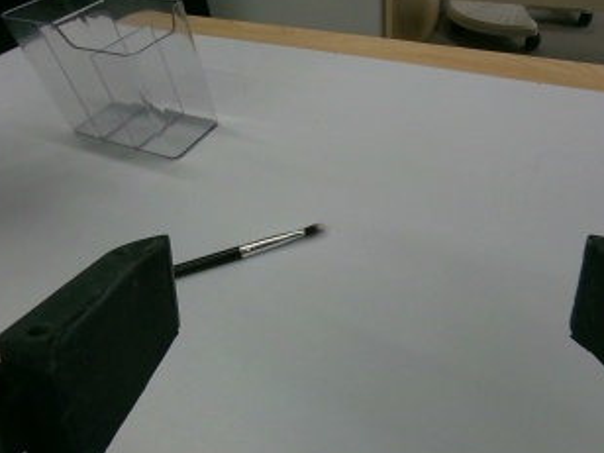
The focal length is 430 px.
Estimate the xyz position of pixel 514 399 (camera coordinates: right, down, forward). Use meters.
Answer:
(0.094, 0.077, 0.182)

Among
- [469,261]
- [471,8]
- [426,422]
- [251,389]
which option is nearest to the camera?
[426,422]

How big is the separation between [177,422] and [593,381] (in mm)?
188

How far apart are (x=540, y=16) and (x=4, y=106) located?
2.138 meters

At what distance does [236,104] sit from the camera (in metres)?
0.393

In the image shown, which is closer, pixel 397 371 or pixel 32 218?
pixel 397 371

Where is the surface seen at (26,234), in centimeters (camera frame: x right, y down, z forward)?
(-18.8, 0.5, 30.6)

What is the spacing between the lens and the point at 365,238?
10.22 inches

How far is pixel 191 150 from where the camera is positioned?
35.2 cm

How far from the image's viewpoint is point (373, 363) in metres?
0.203

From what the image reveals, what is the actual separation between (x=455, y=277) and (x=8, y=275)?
0.893ft

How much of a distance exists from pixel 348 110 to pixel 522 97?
147 millimetres

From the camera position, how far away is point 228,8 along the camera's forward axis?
158.2 centimetres

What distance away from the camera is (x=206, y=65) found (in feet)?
1.504

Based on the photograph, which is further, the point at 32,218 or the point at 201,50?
the point at 201,50

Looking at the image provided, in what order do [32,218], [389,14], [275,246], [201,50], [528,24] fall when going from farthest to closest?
[528,24] → [389,14] → [201,50] → [32,218] → [275,246]

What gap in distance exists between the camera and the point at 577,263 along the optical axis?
0.225 metres

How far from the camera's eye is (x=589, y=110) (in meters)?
0.318

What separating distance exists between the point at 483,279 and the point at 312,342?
0.099 metres

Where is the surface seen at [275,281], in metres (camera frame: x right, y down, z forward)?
(-0.015, 0.031, 0.246)

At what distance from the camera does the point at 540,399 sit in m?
0.180

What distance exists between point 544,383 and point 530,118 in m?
0.220

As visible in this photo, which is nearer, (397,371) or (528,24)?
(397,371)
